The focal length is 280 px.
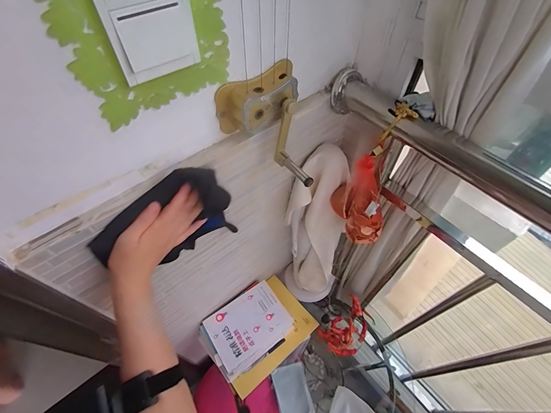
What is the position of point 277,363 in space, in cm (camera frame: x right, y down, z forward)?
(0.4, 43.3, 79.3)

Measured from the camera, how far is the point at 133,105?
0.30m

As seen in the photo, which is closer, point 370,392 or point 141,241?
point 141,241

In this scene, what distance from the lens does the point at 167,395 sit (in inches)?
13.05

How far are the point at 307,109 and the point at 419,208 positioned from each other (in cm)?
29.4

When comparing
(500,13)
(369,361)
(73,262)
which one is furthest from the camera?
(369,361)

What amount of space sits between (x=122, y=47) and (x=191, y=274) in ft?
1.47

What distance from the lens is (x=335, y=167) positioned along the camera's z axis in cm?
56.4

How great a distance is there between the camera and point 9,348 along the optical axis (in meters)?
1.24

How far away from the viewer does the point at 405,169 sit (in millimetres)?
538

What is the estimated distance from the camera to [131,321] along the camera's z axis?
0.35 m

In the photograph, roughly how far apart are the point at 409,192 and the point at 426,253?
1845 mm

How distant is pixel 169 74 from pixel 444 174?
1.489 feet

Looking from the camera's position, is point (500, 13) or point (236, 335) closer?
point (500, 13)

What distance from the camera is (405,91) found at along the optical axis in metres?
0.48

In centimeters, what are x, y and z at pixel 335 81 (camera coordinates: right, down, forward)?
(10.6, -22.2, 49.6)

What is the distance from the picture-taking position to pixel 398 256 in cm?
67.7

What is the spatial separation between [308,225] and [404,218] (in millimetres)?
204

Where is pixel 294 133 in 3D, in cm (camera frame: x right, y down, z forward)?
(3.5, -13.2, 50.2)

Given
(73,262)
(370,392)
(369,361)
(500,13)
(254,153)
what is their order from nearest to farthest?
(500,13), (73,262), (254,153), (369,361), (370,392)

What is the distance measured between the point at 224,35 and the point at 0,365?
1688 millimetres

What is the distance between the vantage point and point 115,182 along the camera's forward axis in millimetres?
359

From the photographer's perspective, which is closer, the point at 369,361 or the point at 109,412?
the point at 109,412
